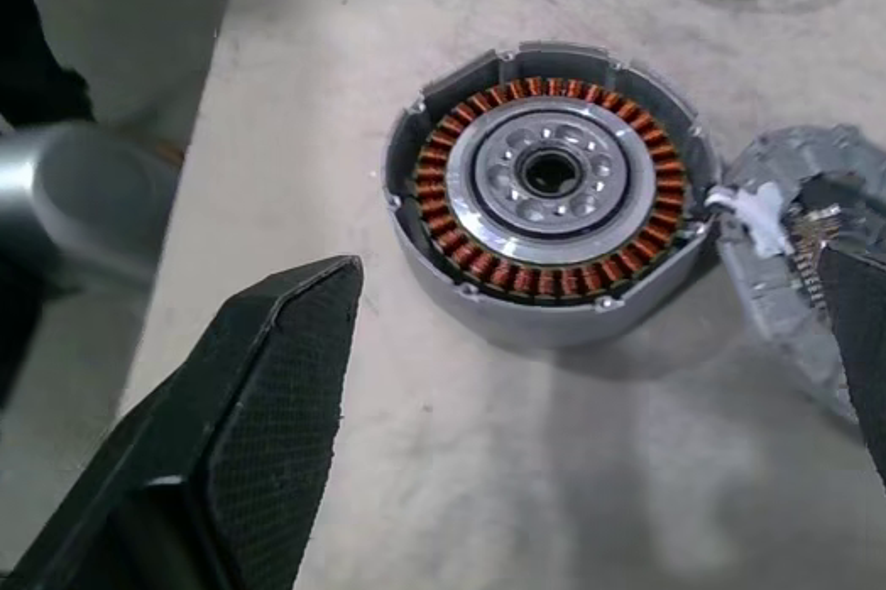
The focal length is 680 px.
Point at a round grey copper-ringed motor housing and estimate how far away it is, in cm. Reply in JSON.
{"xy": [545, 190], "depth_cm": 19.3}
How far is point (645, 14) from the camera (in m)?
0.264
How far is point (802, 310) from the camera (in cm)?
17.3
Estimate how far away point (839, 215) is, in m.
0.196
